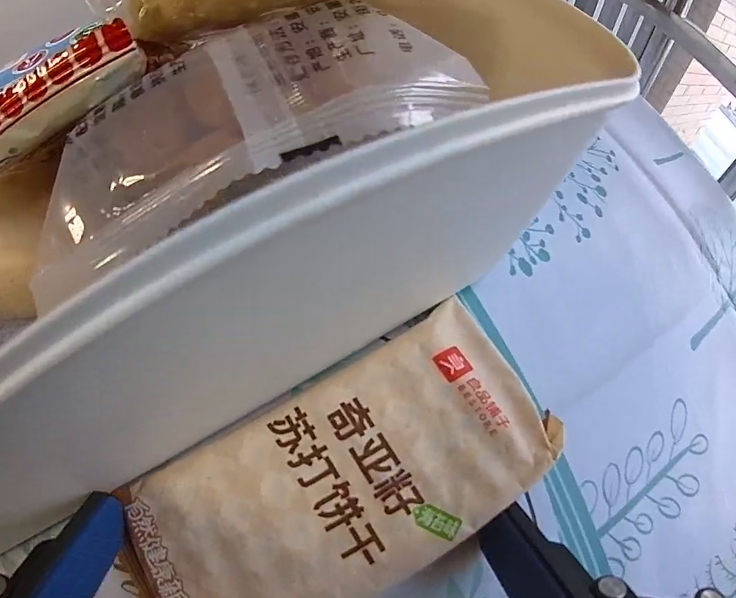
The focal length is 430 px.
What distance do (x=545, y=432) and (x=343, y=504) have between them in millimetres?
55

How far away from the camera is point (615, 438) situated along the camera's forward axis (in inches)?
4.39

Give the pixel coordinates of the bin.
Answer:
(230, 325)

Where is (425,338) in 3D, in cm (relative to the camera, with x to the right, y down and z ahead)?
(1.5, 1.0, 11.2)

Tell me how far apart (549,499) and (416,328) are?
6.2cm

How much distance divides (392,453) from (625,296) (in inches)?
4.10

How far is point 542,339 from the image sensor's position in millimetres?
123

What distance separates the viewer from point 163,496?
9.0cm

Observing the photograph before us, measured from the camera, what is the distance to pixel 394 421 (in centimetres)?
10.2

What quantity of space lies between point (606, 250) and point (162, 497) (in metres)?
0.169

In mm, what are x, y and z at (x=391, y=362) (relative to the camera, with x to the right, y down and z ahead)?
(6, 16, 109)

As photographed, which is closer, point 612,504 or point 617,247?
point 612,504

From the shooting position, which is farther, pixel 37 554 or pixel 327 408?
pixel 327 408

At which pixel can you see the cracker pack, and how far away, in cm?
(341,498), 9.3 cm

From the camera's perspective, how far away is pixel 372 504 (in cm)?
9.2

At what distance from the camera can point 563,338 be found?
125 millimetres

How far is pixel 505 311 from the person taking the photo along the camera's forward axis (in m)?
0.126

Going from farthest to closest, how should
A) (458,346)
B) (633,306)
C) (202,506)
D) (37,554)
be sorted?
(633,306) > (458,346) > (202,506) > (37,554)

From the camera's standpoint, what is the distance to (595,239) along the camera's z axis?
144mm
